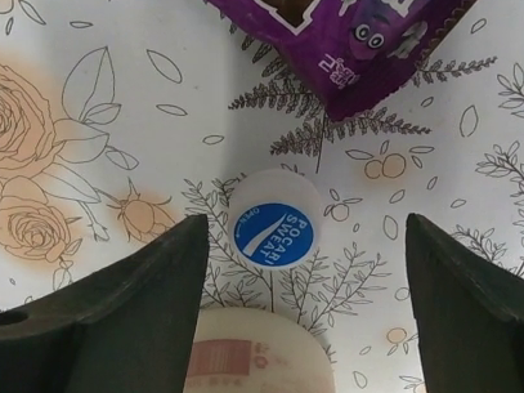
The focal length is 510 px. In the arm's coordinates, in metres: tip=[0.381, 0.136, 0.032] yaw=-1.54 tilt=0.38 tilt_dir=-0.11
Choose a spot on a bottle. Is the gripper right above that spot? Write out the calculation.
Bottle: pixel (274, 217)
Going straight down, the gripper lands at: (305, 215)
Gap right in the picture ~ -0.009 m
Gap up in the picture ~ 0.000 m
Picture right, in the arm's axes = (cos(yaw), sin(yaw)) = (cos(-1.54), sin(-1.54)) = (0.031, -1.000)
Picture up, in the arm's axes = (-sin(yaw), cos(yaw)) = (1.000, 0.031)
Move = gap right * picture right + gap up * picture up = -0.009 * (0.031, -1.000) + 0.000 * (1.000, 0.031) = (0.000, 0.009) m
Goal = tip + move = (0.381, 0.136) + (0.000, 0.009) = (0.381, 0.145) m
Distance to move = sqrt(0.000**2 + 0.009**2) = 0.009 m
Lined up (within 0.02 m)? 0.009 < 0.02, so yes
